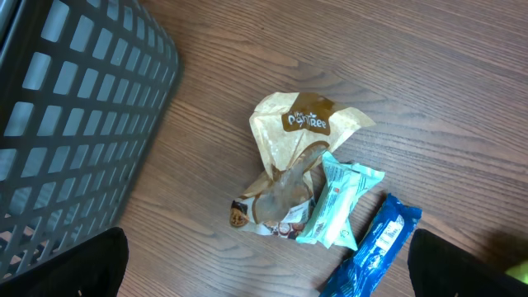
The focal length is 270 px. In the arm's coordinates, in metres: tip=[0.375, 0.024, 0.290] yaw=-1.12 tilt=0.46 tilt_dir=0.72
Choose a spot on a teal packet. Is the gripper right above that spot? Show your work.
Teal packet: pixel (352, 178)
Spot straight below the gripper: (289, 177)
Offset right in the image ≈ 0.077 m
Offset up in the image ≈ -0.003 m
Image right, in the arm's axes = (cos(yaw), sin(yaw)) = (cos(-1.12), sin(-1.12)) = (0.436, -0.900)
Image up, in the arm's axes = (-sin(yaw), cos(yaw)) = (0.900, 0.436)
Move = offset right × image right + offset up × image up = 0.077 × (0.436, -0.900) + (-0.003) × (0.900, 0.436) = (0.031, -0.071) m
New position = tip + move = (0.375, 0.024) + (0.031, -0.071) = (0.406, -0.047) m
Length of the move = √(0.031² + (-0.071)²) = 0.077 m
Lined up (within 0.02 m)? 0.077 ≥ 0.02, so no
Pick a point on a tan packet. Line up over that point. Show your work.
Tan packet: pixel (303, 124)
Spot straight below the gripper: (289, 177)
Offset right in the image ≈ 0.015 m
Offset up in the image ≈ 0.061 m
Image right, in the arm's axes = (cos(yaw), sin(yaw)) = (cos(-1.12), sin(-1.12)) = (0.436, -0.900)
Image up, in the arm's axes = (-sin(yaw), cos(yaw)) = (0.900, 0.436)
Move = offset right × image right + offset up × image up = 0.015 × (0.436, -0.900) + 0.061 × (0.900, 0.436) = (0.061, 0.013) m
New position = tip + move = (0.375, 0.024) + (0.061, 0.013) = (0.436, 0.037) m
Length of the move = √(0.061² + 0.013²) = 0.062 m
Already lined up (within 0.02 m)? 0.062 ≥ 0.02, so no
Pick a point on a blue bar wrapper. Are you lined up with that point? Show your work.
Blue bar wrapper: pixel (356, 277)
Spot straight below the gripper: (289, 177)
Offset right in the image ≈ 0.086 m
Offset up in the image ≈ -0.130 m
Image right, in the arm's axes = (cos(yaw), sin(yaw)) = (cos(-1.12), sin(-1.12)) = (0.436, -0.900)
Image up, in the arm's axes = (-sin(yaw), cos(yaw)) = (0.900, 0.436)
Move = offset right × image right + offset up × image up = 0.086 × (0.436, -0.900) + (-0.130) × (0.900, 0.436) = (-0.080, -0.134) m
New position = tip + move = (0.375, 0.024) + (-0.080, -0.134) = (0.295, -0.110) m
Length of the move = √((-0.080)² + (-0.134)²) = 0.156 m
Lined up (within 0.02 m)? 0.156 ≥ 0.02, so no
